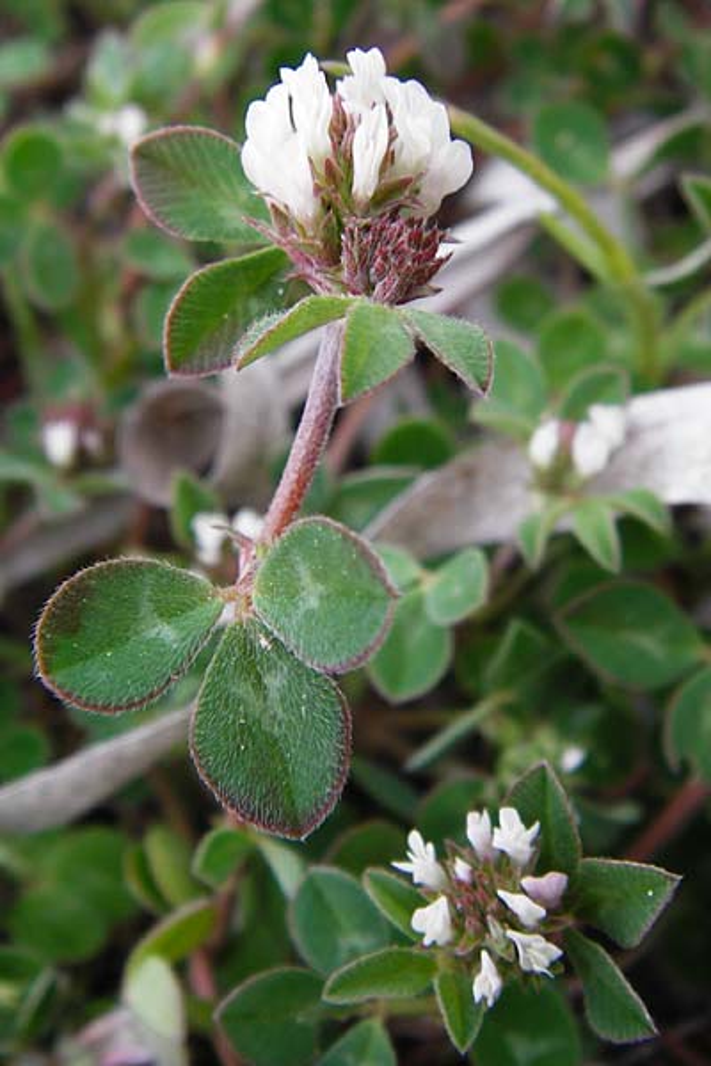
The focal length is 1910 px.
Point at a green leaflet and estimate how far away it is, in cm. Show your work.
Position in the image: (271, 734)
Opposite edges: (235, 624), (303, 835)
Apparent size = √((303 - 235)² + (835 - 624)²) = 222 px
Physical size ≈ 1.0 cm
Depth = focal length × physical size / apparent size = 1910 × 1.0 / 222 = 8.6 cm
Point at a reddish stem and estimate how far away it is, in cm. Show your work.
Position in the image: (308, 436)
Opposite edges: (272, 539), (342, 326)
Apparent size = √((342 - 272)² + (539 - 326)²) = 224 px
Physical size ≈ 1.1 cm
Depth = focal length × physical size / apparent size = 1910 × 1.1 / 224 = 9.4 cm
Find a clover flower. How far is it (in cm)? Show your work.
Position in the image: (354, 176)
Opposite edges: (308, 55), (402, 301)
Apparent size = √((402 - 308)² + (301 - 55)²) = 263 px
Physical size ≈ 1.2 cm
Depth = focal length × physical size / apparent size = 1910 × 1.2 / 263 = 8.7 cm
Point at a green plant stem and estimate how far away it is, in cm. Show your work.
Position in the image: (589, 224)
Opposite edges: (454, 107), (660, 366)
Apparent size = √((660 - 454)² + (366 - 107)²) = 331 px
Physical size ≈ 2.0 cm
Depth = focal length × physical size / apparent size = 1910 × 2.0 / 331 = 11.5 cm
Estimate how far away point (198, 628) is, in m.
0.088
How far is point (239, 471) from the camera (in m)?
0.123
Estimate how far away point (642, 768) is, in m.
0.115
